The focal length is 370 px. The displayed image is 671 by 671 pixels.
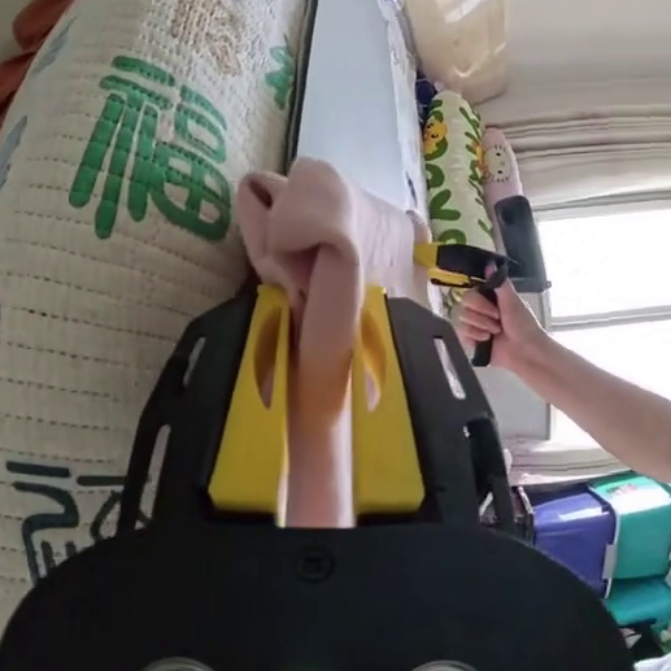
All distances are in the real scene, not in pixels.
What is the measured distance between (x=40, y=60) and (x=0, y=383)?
224 millimetres

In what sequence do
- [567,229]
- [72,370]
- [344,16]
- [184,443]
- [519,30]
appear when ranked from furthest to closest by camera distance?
[567,229], [519,30], [344,16], [72,370], [184,443]

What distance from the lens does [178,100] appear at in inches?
7.10

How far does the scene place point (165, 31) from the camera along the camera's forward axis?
171mm

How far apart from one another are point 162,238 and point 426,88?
2.151m

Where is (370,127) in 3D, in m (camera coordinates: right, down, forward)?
(0.064, -0.356, 0.563)

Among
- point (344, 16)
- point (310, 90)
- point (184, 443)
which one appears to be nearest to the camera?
point (184, 443)

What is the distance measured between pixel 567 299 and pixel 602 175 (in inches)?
34.88

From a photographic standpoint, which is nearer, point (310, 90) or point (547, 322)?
point (310, 90)

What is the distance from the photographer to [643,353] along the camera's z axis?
197.1 centimetres

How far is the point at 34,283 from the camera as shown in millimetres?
126

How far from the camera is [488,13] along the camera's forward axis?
1.585m

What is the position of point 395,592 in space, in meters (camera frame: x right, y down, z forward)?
(0.009, 0.039, 0.048)

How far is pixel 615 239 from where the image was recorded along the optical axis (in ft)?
7.076

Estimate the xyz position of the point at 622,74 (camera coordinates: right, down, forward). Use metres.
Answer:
(2.356, -1.953, 1.873)

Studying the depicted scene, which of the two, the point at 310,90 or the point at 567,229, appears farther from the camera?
the point at 567,229

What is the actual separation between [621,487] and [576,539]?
0.459 metres

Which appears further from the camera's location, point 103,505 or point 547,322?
point 547,322

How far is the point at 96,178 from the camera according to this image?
0.472ft

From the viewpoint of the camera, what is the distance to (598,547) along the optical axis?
1214 mm

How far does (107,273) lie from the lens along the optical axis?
14.8cm

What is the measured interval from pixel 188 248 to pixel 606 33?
10.326 feet

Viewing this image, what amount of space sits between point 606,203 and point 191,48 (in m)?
2.967
